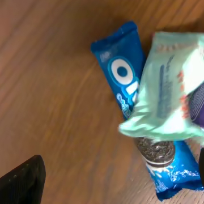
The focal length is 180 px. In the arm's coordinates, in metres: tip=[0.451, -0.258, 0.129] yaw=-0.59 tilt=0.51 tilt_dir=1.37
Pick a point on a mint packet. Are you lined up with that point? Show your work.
Mint packet: pixel (175, 91)
Where the gripper would land: (136, 138)
Gap right in the image ≈ 0.037 m
Gap up in the image ≈ 0.046 m
Image right, in the arm's axes = (cos(yaw), sin(yaw)) = (cos(-0.59), sin(-0.59)) = (0.831, -0.556)
Image up, in the arm's axes = (-sin(yaw), cos(yaw)) = (0.556, 0.831)
Move = gap right × image right + gap up × image up = 0.037 × (0.831, -0.556) + 0.046 × (0.556, 0.831) = (0.056, 0.018) m
Goal = tip + move = (0.451, -0.258) + (0.056, 0.018) = (0.507, -0.240) m
Distance to move = √(0.056² + 0.018²) = 0.059 m
Lined up (within 0.02 m)? 0.059 ≥ 0.02, so no
